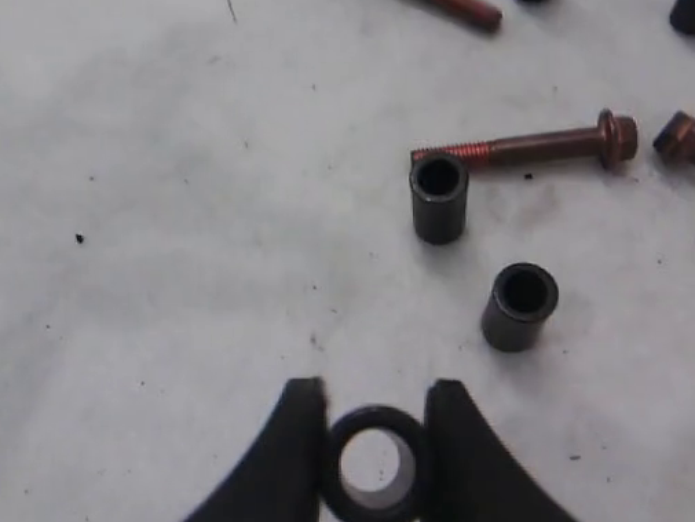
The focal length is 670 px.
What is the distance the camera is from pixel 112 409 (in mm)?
207

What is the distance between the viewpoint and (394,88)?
0.770 feet

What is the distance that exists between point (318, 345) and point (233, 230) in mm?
49

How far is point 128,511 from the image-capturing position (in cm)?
19.7

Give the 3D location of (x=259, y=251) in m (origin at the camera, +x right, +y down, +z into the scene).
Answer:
(-0.029, -0.003, 0.219)

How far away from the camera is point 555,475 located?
18.7 cm

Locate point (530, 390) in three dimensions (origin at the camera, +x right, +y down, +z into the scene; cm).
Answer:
(5.4, 3.8, 19.5)

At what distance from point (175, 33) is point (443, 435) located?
0.670 ft

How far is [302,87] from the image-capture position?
0.24 m

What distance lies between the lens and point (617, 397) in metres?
0.19

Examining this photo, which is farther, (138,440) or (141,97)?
(141,97)

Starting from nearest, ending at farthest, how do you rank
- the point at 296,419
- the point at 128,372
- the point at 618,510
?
1. the point at 296,419
2. the point at 618,510
3. the point at 128,372

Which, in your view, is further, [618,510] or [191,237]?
[191,237]

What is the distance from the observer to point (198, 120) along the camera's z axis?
0.782 feet

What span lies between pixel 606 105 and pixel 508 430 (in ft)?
0.37

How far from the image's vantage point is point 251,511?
0.254 ft

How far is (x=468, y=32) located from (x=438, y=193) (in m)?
0.07

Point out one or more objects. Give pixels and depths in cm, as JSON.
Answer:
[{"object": "sleeve", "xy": [377, 474], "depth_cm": 19.2}]
